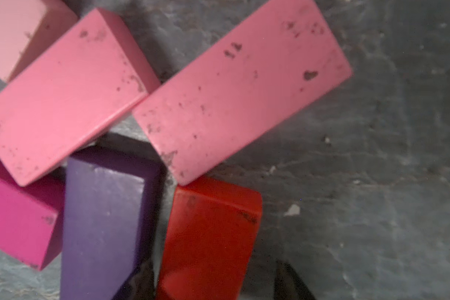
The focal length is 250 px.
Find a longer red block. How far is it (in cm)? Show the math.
Location: (214, 219)
Opposite edges: (162, 257), (244, 274)
Size in pixels = √((244 − 162)² + (274 − 257)²) = 84 px
True size ≈ 2.9 cm
Distance from the camera = focal length × true size ÷ size in pixels = 250 × 2.9 ÷ 84 = 8.6 cm
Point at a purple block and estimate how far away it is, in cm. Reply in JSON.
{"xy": [113, 182], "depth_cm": 8.5}
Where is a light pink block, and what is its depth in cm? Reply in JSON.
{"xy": [81, 88], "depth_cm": 7.9}
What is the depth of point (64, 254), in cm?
9.3
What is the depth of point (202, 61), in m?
0.07
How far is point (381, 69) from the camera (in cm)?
8.2
